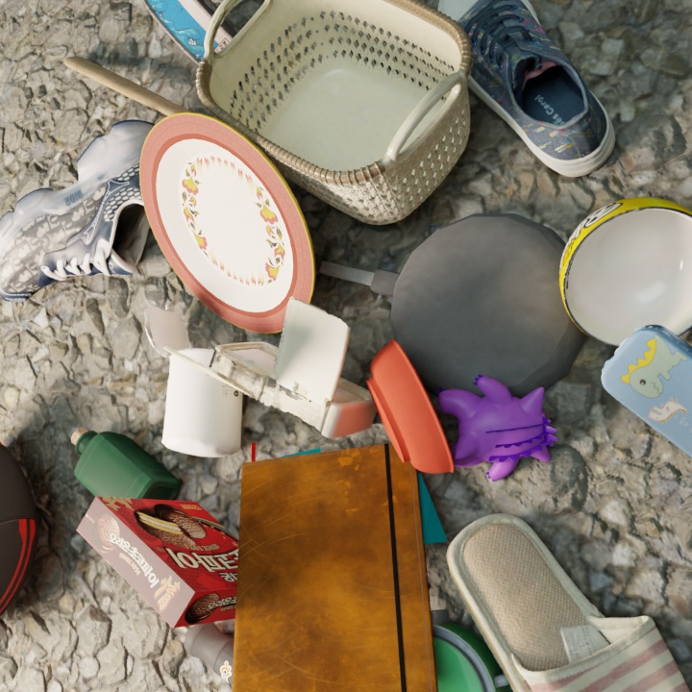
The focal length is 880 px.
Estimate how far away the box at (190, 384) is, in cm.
88.5
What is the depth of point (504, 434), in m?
0.700
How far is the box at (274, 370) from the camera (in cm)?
77.5
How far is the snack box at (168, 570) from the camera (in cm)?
80.6
